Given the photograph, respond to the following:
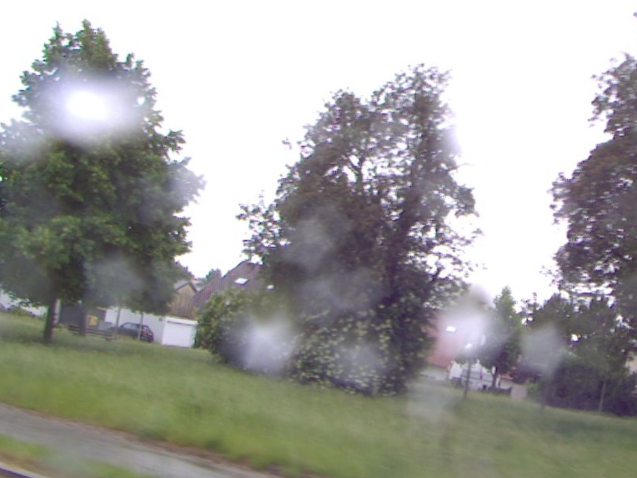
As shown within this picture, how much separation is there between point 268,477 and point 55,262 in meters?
15.3

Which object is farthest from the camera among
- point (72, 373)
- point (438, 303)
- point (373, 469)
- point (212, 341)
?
point (212, 341)

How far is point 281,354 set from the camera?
30.8m

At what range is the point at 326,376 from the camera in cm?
2545

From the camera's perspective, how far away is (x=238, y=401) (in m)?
15.1

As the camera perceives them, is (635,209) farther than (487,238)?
No

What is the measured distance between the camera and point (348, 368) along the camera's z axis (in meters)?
25.6

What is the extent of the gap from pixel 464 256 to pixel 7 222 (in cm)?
1355

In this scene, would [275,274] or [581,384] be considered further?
[581,384]

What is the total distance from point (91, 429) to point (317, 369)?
1472 cm

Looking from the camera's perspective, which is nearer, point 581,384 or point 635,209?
point 635,209

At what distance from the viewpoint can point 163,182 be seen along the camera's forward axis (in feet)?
83.3

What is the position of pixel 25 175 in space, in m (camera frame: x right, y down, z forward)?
(-7.87, -1.53, 24.85)

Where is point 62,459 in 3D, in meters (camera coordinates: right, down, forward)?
(-2.26, 1.91, 7.66)

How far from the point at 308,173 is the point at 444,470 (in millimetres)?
17783

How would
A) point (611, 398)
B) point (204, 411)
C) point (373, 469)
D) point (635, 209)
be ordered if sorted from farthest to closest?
point (611, 398)
point (635, 209)
point (204, 411)
point (373, 469)

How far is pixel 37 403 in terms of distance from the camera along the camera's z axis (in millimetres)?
12692

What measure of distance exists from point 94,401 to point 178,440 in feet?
7.08

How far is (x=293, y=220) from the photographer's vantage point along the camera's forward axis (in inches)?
1142

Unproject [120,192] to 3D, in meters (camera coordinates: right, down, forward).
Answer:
(-5.78, -1.24, 26.54)

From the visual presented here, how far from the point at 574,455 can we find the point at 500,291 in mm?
45234

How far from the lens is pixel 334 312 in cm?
2714

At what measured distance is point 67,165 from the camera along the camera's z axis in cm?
2463
